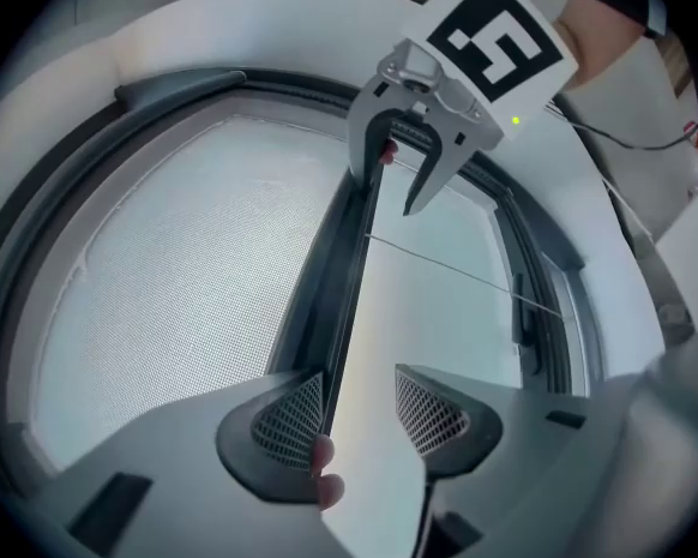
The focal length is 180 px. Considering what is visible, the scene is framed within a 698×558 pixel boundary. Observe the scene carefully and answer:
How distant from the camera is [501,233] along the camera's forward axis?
0.37 m

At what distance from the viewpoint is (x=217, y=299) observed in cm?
16.3

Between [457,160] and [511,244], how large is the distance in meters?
0.37

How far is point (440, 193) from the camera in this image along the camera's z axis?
38.7 cm

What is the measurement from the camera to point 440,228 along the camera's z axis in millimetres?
318

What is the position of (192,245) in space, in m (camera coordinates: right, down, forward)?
(-0.187, -0.041, 0.178)

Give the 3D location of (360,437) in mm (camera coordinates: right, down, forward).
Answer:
(9, 151, 139)

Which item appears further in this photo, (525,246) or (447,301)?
(525,246)

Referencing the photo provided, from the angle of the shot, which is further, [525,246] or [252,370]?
[525,246]

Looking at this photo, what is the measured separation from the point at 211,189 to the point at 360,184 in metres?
0.23

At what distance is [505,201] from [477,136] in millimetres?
443

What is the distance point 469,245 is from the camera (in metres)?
0.33

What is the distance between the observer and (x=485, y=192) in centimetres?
39.2

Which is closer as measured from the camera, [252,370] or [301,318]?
[301,318]

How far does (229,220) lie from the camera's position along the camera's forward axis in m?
0.21

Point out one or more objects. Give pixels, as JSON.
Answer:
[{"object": "bar", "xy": [347, 292]}]

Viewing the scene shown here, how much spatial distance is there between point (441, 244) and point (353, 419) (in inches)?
11.67

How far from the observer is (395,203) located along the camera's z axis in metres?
0.31
